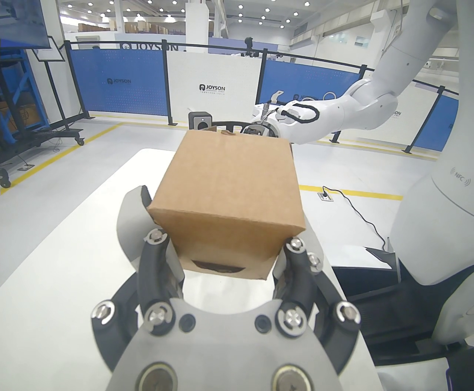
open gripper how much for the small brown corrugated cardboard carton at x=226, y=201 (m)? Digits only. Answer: 0.076
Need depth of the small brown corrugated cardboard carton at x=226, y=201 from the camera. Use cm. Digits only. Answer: 9.1
